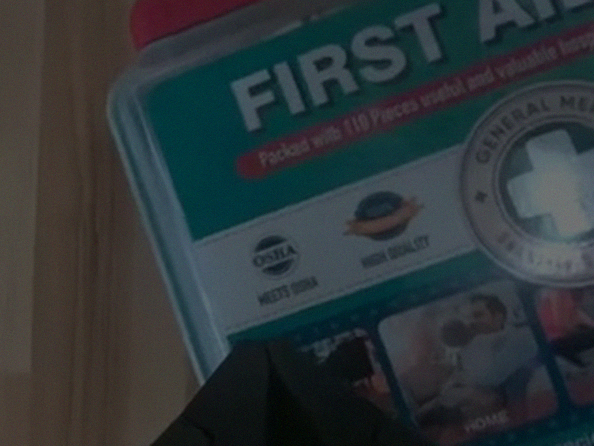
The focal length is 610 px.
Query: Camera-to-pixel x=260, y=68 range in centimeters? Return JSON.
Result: {"result_cm": 11.7}
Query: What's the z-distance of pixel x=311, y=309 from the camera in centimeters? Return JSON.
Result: {"result_cm": 11.4}
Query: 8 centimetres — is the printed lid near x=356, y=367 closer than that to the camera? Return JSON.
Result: {"result": false}
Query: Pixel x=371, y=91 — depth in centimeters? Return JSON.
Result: {"result_cm": 11.7}
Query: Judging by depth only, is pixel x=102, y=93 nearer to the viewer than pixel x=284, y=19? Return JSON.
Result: {"result": false}
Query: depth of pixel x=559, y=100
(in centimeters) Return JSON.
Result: {"result_cm": 11.9}
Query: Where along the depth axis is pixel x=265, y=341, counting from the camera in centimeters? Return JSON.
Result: {"result_cm": 10.4}
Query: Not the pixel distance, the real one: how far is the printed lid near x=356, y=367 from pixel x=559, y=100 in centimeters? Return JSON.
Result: {"result_cm": 6.0}
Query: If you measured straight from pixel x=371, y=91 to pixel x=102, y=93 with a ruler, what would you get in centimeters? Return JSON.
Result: {"result_cm": 8.4}
